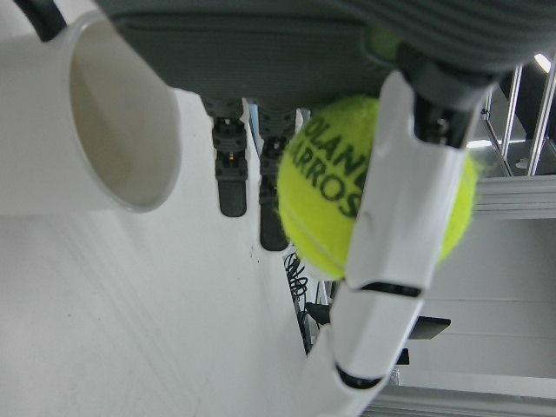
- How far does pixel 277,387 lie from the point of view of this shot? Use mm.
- 693 mm.
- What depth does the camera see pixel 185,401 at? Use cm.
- 38.5 cm.
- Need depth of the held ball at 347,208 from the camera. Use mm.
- 97 mm.
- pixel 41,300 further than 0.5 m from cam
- No.
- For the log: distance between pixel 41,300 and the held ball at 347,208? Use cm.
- 21.5 cm.
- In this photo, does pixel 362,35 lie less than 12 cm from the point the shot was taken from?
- Yes.
